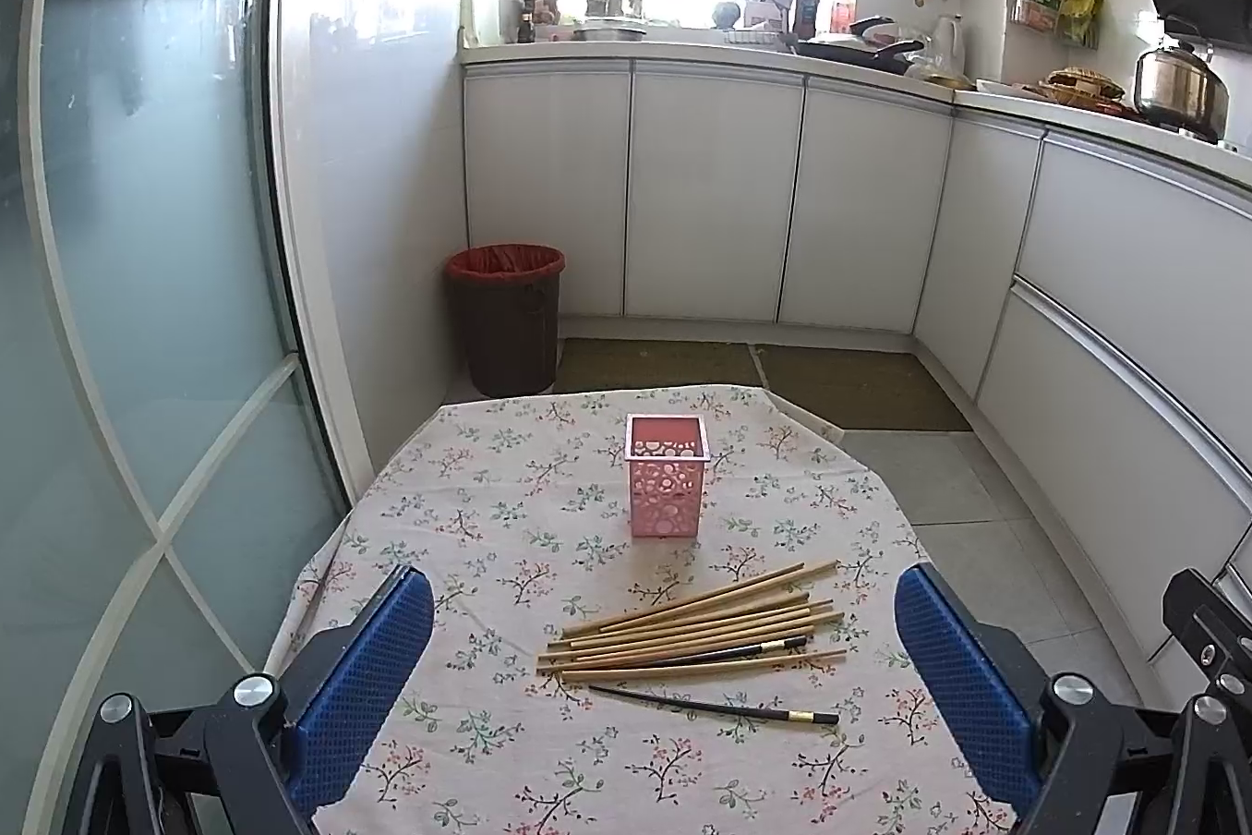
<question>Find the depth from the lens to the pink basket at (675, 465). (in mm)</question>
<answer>513 millimetres</answer>
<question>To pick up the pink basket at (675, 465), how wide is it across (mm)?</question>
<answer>68 millimetres</answer>
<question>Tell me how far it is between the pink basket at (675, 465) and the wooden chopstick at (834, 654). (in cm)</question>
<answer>22.0 centimetres</answer>
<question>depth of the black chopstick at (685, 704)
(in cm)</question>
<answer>40.0 centimetres</answer>
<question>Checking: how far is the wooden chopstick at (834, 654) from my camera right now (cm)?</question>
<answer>44.5 centimetres</answer>
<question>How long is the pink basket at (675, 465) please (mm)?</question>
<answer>120 millimetres</answer>
